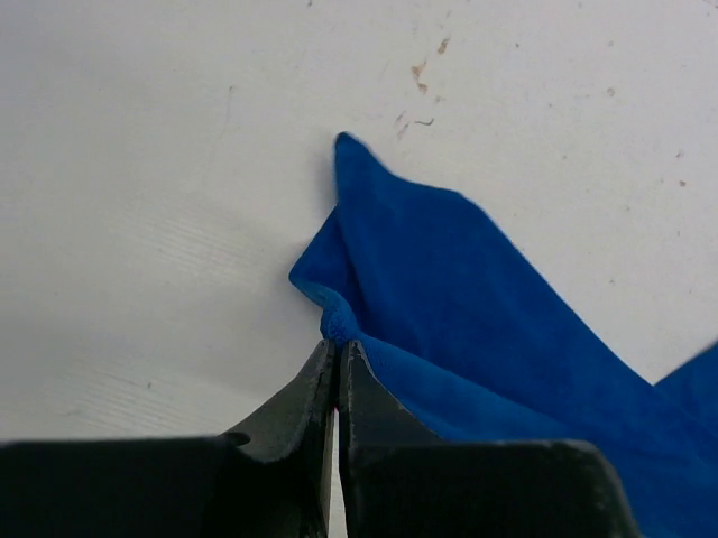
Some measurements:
Q1. Estimate the extra distance from the camera to the spot at (586, 202) compared with the spot at (351, 304). Answer in centimeters. Tell me briefly.
A1. Looks like 5.7 centimeters.

Q2. Estimate the extra distance from the camera to the spot at (560, 235) compared with the spot at (131, 37). Answer in centimeters. Tell me briefly.
A2. Looks like 7.3 centimeters.

Q3. Estimate the extra distance from the camera to the spot at (664, 107) compared with the spot at (325, 128). Answer in centimeters. Tell me briefly.
A3. Looks like 8.5 centimeters.

Q4. What is the Euclidean distance between the spot at (351, 304) and the spot at (131, 37)? Answer in centimeters. Tell me briefly.
A4. About 23.1 centimeters apart.

Q5. need distance the spot at (664, 107) to the spot at (325, 128)
Answer in centimeters. Tell me briefly.
A5. Somewhere around 32.0 centimeters.

